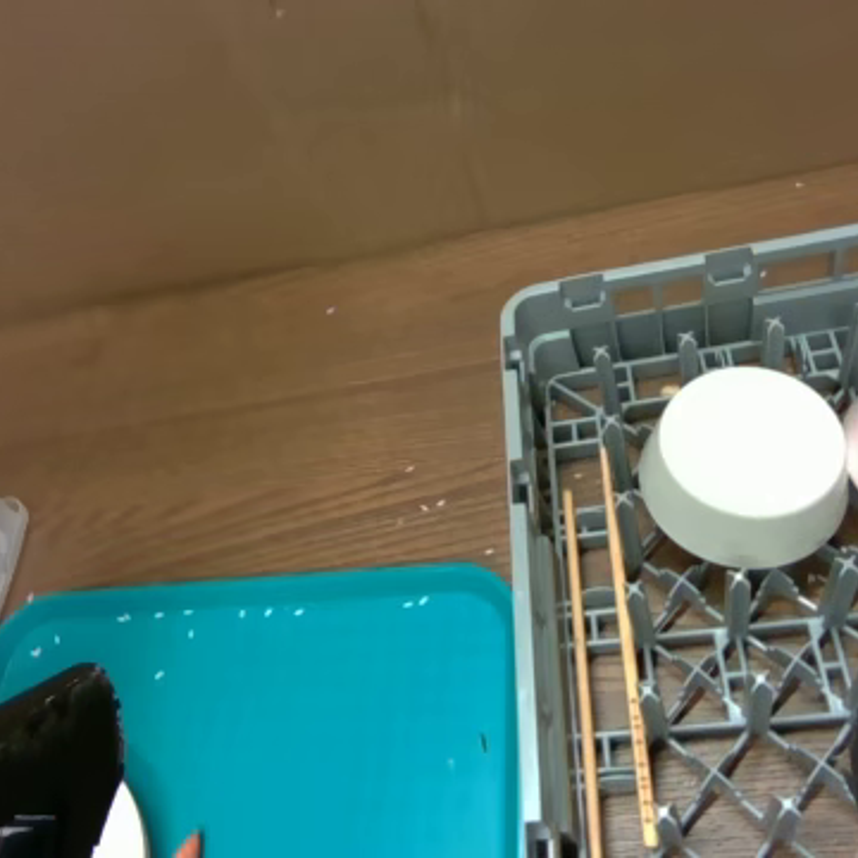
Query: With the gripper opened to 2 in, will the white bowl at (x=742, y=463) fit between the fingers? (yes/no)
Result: no
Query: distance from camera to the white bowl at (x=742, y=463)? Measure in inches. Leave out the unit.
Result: 16.2
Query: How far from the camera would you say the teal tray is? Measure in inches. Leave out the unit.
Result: 19.9
